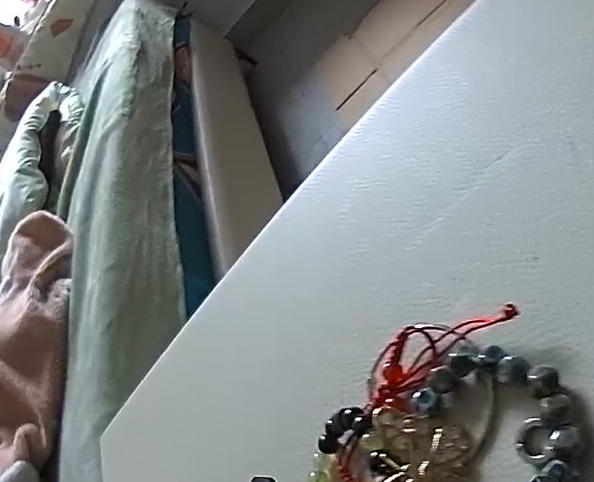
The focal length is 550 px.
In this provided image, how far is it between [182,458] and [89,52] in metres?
1.421

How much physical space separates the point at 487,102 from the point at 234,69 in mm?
1265

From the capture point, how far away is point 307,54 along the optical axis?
1.361 metres

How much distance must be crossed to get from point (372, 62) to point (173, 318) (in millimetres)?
779

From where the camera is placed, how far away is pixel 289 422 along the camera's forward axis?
0.217 metres

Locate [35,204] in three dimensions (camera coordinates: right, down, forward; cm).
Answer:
(-41.3, -7.4, 79.6)

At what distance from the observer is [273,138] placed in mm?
1314

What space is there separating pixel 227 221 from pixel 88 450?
425 mm

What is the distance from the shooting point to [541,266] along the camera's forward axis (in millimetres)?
151

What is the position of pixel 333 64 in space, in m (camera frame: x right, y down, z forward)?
(0.071, -0.418, 1.239)

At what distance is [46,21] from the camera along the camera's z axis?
1.468 metres

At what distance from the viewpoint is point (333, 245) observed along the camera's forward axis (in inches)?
9.23

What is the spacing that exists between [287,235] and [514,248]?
0.128m

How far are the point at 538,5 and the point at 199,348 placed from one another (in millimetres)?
239

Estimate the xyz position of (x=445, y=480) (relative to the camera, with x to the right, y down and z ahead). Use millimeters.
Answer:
(43, 70, 145)

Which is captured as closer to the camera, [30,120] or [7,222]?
[7,222]

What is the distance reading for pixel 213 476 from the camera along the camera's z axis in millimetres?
247

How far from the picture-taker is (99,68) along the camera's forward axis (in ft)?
3.694

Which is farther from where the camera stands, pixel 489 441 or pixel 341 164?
pixel 341 164

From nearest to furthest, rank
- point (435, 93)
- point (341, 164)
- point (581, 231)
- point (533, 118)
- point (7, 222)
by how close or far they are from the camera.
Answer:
point (581, 231), point (533, 118), point (435, 93), point (341, 164), point (7, 222)

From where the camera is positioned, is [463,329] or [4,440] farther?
[4,440]

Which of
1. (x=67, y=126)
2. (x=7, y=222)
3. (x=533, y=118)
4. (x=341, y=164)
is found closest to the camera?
(x=533, y=118)

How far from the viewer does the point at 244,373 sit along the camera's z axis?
0.831ft
